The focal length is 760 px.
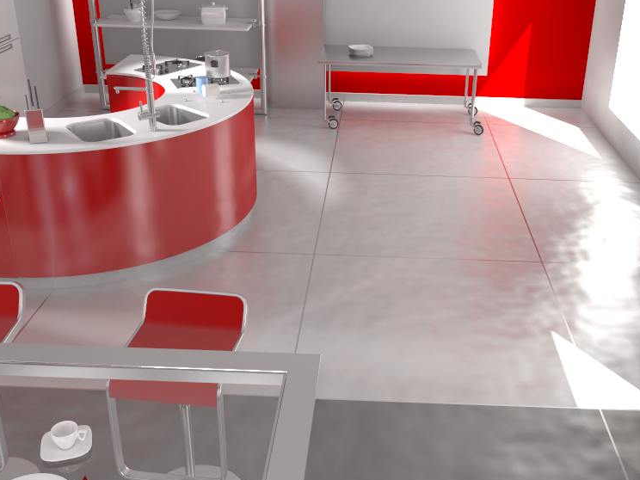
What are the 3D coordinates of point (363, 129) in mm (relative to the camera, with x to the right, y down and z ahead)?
(427, -1086, 7448)

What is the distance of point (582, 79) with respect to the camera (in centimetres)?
804

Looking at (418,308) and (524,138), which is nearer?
(418,308)

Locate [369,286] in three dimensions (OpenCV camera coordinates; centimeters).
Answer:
(30, 28, 467)

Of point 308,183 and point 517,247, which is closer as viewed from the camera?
point 517,247

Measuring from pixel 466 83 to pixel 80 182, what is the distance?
4.61 meters

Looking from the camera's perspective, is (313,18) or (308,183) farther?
(313,18)

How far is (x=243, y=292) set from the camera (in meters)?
4.61

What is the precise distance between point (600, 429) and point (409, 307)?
4.37ft

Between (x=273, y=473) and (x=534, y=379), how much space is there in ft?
7.55

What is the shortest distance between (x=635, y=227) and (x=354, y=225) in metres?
2.04

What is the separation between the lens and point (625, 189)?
607cm

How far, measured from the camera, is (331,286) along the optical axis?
4.68 m

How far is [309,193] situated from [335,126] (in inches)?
64.8

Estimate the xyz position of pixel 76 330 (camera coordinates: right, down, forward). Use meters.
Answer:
(-1.32, 0.49, 4.25)

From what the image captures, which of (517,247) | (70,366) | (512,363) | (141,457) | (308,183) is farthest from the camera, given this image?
(308,183)

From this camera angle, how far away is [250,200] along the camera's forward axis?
5436 millimetres

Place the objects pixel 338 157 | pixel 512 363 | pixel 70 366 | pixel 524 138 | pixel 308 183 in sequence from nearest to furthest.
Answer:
pixel 70 366, pixel 512 363, pixel 308 183, pixel 338 157, pixel 524 138

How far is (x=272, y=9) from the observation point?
25.1ft

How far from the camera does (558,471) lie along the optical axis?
3237 millimetres

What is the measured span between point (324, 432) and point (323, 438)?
4 centimetres

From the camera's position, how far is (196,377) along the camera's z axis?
7.22 feet

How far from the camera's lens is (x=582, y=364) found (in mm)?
3925
